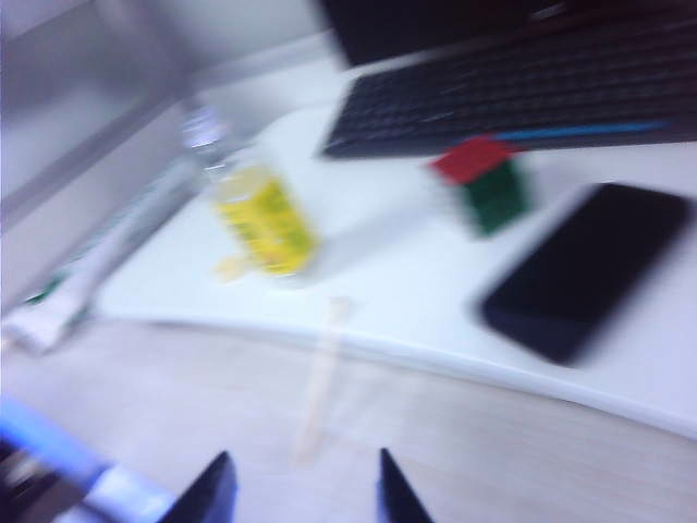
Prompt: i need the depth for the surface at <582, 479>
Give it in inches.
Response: 11.9 inches

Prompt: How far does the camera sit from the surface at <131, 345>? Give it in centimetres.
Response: 61.6 centimetres

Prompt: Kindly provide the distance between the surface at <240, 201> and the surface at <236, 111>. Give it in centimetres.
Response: 61.0 centimetres

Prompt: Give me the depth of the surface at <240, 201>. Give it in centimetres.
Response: 40.5 centimetres

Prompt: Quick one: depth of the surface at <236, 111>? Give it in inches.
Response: 37.5 inches

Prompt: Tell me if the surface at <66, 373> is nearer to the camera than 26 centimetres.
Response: No

